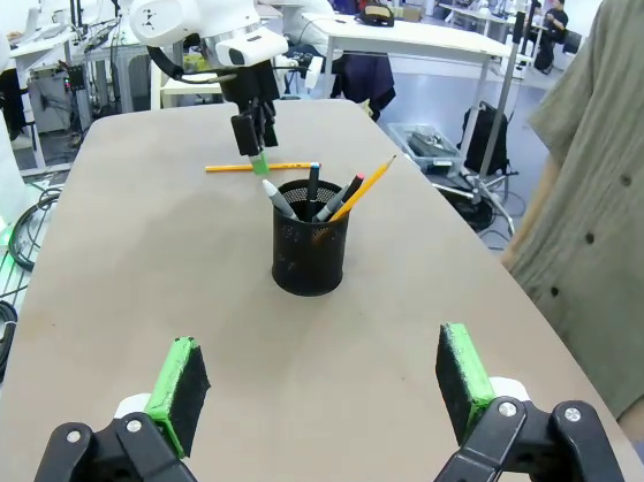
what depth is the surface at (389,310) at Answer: 44 centimetres
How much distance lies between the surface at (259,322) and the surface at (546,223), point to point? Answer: 44 centimetres
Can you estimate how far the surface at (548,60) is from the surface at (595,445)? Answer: 689 centimetres
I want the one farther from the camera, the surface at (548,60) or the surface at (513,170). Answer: the surface at (548,60)
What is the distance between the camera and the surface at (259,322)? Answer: 41 centimetres
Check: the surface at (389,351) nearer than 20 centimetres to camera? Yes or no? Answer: no
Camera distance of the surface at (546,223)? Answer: 57 centimetres
